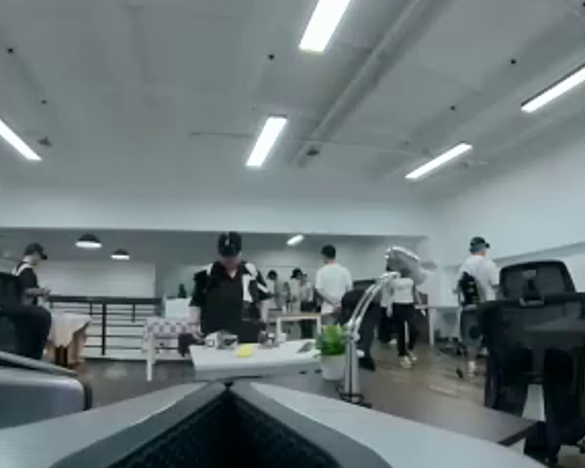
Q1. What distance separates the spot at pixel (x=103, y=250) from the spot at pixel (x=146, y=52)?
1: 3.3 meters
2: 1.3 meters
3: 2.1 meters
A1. 1: 3.3 meters

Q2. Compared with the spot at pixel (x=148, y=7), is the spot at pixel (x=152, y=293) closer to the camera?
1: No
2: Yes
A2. 1: No

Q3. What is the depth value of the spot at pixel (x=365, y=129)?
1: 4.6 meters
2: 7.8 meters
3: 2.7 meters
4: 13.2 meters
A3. 1: 4.6 meters

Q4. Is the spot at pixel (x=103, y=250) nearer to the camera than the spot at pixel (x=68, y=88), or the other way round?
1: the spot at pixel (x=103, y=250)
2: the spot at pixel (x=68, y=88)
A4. 2: the spot at pixel (x=68, y=88)

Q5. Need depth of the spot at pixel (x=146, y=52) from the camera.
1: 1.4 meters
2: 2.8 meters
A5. 2: 2.8 meters

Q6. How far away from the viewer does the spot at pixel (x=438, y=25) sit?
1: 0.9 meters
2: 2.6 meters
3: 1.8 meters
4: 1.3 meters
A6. 2: 2.6 meters

